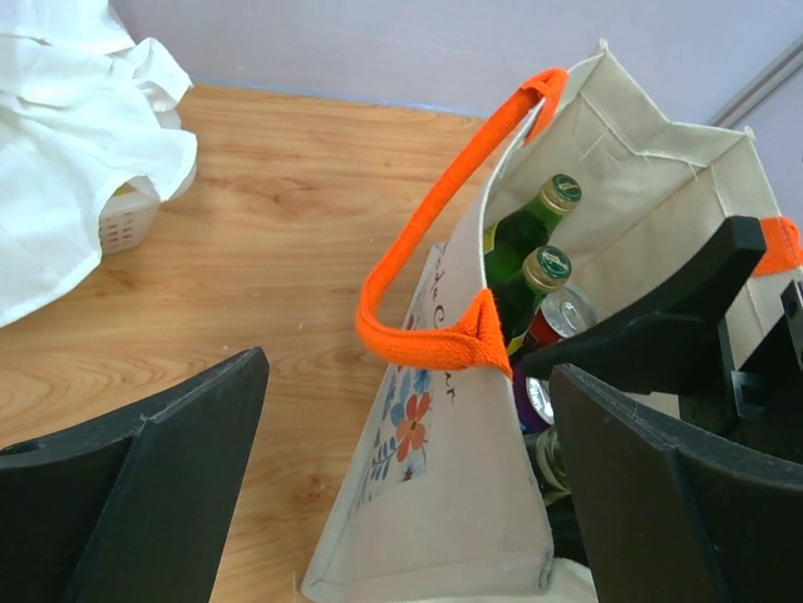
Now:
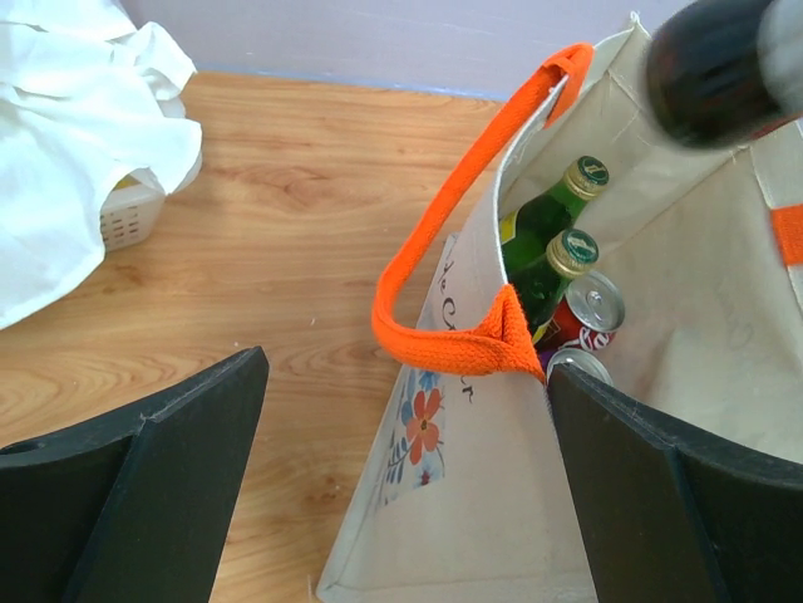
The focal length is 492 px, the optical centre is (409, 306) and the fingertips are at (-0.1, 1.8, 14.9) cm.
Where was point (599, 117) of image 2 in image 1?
[572, 136]
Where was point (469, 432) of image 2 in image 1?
[448, 427]
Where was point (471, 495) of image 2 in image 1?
[449, 484]
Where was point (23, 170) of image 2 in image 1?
[24, 175]
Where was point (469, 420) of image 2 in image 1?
[451, 419]
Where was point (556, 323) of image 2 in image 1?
[533, 335]
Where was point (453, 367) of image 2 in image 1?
[432, 362]
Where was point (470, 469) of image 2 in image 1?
[448, 460]
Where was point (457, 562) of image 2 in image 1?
[433, 551]
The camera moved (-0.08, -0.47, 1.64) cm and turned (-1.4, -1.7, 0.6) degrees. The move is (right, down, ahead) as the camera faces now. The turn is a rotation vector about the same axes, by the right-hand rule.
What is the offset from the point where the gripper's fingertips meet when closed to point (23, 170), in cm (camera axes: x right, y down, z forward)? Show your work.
Match in image 1: (24, 175)
Lens distortion: small
Without the rotation = (24, 175) rotated by (1.4, 1.7, -0.6) degrees = (43, 169)
Shift in x = 43 - 23 = 20 px
Pixels from centre = 43 - 409 = -366 px
Depth = (focal length · move right - pixels from centre · move ahead) / shift = (492 · (-0.08) - (-366) · 1.64) / 20 = (-39.36 - (-600.24)) / 20 = 560.88 / 20 = 28.0 cm
Right of the camera ≈ -22.3 cm
Down from the camera ≈ -7.9 cm
From the fingertips = (right, down, depth) - fingertips = (-22.3, -7.9, 28.0) - (-0.1, 1.8, 14.9) = (-22.2, -9.7, 13.1) cm
If I closed now, would that point be between the fingertips? no
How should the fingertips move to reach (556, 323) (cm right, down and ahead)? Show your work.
Match in image 1: (533, 335)
Lens distortion: small
Without the rotation = (533, 335) rotated by (1.4, 1.7, -0.6) degrees = (549, 322)
Shift in x = 549 - 556 = -7 px, too small to triangulate
Estimated depth ≈ 36.6 cm
Right of the camera = (x - centre x) · depth / focal length = (556 - 409) · 36.6 / 492 = 10.9 cm
Down from the camera = (y - centre y) · depth / focal length = (323 - 306) · 36.6 / 492 = 1.3 cm
From the fingertips = (right, down, depth) - fingertips = (10.9, 1.3, 36.6) - (-0.1, 1.8, 14.9) = (11.0, -0.5, 21.7) cm
If I closed now, would that point be between the fingertips? no
